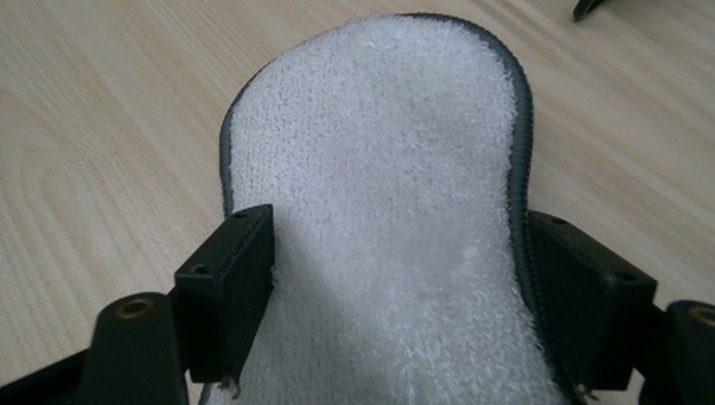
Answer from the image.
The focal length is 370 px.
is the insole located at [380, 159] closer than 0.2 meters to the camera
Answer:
yes
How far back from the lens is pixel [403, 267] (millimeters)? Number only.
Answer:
88
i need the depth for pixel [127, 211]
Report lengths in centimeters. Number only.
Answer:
12.6
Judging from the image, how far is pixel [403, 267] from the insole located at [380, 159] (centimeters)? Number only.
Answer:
3.0
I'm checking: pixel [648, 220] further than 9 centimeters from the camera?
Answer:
yes
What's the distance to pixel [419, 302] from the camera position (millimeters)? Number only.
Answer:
84
